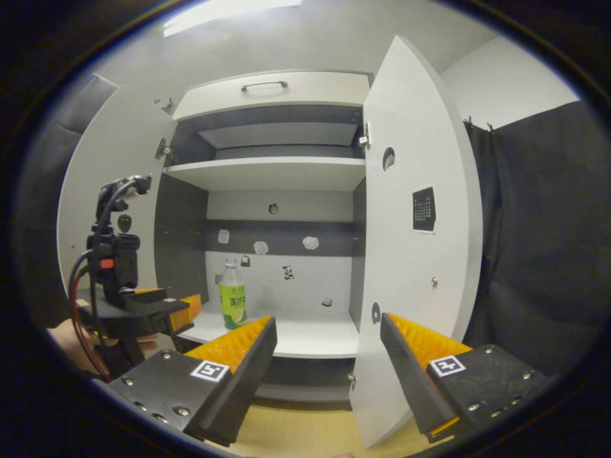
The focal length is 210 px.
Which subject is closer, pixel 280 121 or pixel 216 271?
pixel 280 121

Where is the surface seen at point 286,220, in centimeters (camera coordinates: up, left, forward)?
(3.1, 6.2, 63.9)

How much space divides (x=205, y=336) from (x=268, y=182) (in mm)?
491

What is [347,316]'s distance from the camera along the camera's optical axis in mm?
611

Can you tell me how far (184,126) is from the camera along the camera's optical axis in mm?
414

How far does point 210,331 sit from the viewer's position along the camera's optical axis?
1.410 feet

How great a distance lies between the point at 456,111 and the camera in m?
0.103

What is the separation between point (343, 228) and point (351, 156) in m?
0.276

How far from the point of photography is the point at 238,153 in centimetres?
65.1

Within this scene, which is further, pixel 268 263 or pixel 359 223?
pixel 268 263

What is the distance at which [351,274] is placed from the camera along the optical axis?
629mm

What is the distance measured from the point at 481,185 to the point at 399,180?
84.8 cm

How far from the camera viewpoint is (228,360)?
0.079 meters

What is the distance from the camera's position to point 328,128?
50.6cm

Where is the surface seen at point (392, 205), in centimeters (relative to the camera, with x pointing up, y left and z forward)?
(3.4, -10.9, 23.9)

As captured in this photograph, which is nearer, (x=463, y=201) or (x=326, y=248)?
(x=463, y=201)

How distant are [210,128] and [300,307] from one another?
2.258 ft

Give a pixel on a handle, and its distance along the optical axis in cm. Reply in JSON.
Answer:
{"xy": [265, 84], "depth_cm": 37.4}
